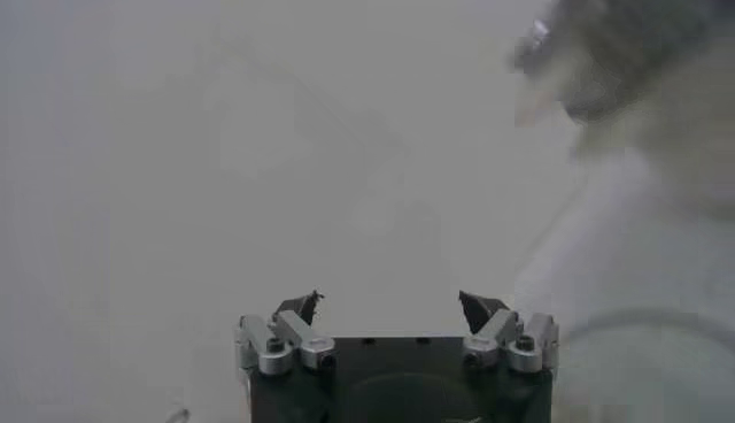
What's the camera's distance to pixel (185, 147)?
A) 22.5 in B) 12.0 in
A) 22.5 in
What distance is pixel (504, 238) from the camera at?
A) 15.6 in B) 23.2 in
B) 23.2 in
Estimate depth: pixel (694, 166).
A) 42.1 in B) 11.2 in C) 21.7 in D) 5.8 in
B) 11.2 in
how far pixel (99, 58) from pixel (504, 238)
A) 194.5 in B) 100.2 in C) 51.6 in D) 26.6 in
D) 26.6 in
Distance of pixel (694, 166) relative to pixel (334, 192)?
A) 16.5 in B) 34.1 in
A) 16.5 in
